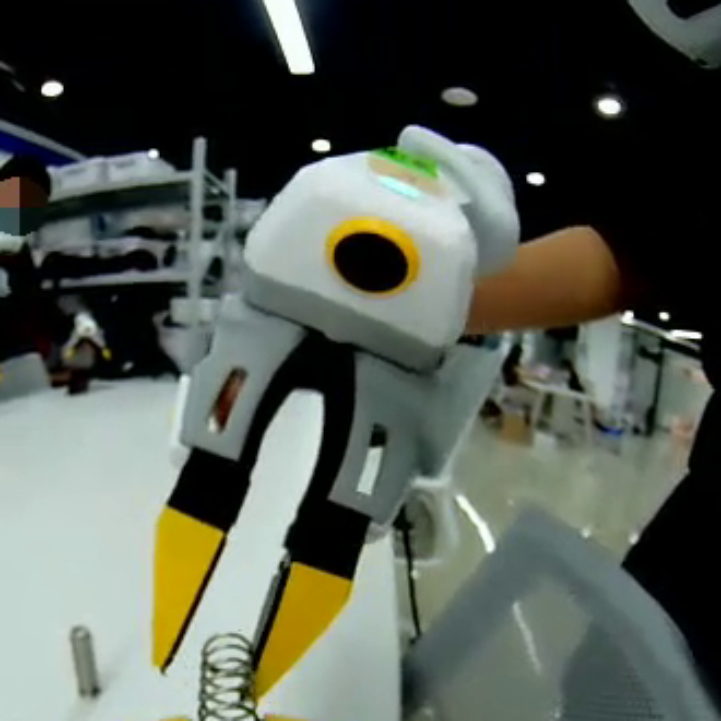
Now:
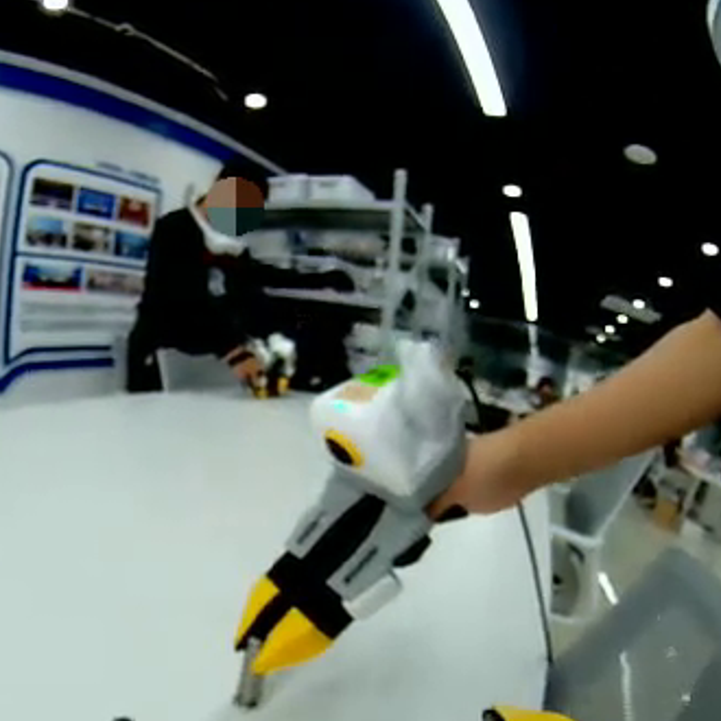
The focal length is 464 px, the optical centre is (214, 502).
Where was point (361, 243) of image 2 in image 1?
[167, 217]
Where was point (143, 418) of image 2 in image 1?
out of view
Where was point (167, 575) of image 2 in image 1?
out of view
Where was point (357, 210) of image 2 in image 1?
[157, 186]
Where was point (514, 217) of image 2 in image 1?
hidden
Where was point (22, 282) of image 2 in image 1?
out of view
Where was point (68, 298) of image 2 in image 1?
out of view
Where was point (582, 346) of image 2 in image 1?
hidden
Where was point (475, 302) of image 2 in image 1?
hidden
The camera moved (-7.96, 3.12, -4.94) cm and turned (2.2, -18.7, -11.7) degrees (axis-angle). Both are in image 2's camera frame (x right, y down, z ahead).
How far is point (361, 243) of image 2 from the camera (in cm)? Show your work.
In image 1: (167, 217)
Lens distortion: too large to triangulate
Depth by eye: about 268.9 cm
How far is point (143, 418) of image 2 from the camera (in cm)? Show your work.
In image 1: out of view, so can't triangulate
Depth by eye: about 107.7 cm
